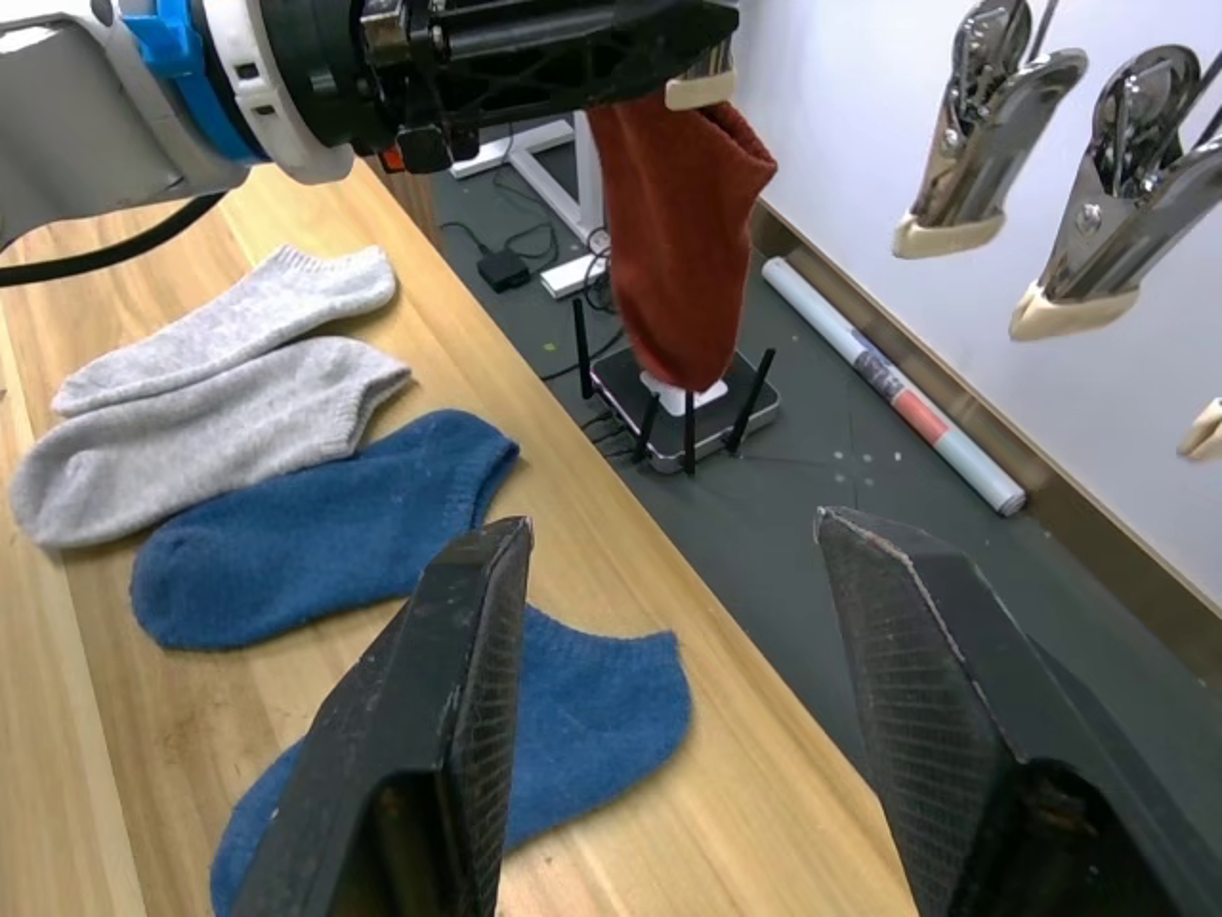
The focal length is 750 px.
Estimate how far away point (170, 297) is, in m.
0.460
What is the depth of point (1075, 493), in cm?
104.8
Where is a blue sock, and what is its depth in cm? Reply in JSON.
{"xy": [252, 564], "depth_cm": 33.2}
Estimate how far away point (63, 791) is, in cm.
28.8
